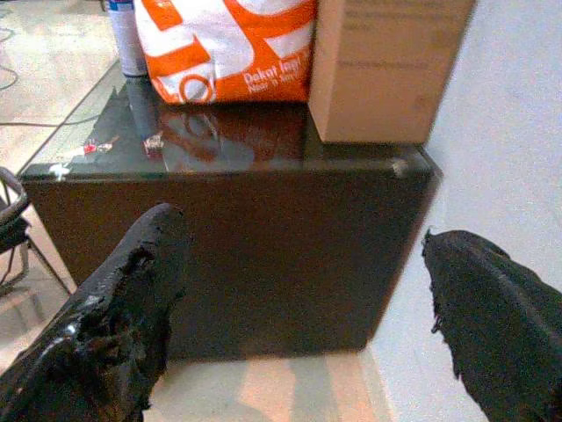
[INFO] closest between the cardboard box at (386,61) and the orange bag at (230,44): cardboard box
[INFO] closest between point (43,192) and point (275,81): point (43,192)
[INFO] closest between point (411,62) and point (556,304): point (556,304)
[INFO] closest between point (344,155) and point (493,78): point (493,78)
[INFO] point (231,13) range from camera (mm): 523
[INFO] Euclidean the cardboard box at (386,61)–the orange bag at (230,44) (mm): 241
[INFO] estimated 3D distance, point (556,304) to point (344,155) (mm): 461
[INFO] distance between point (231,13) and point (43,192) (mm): 364
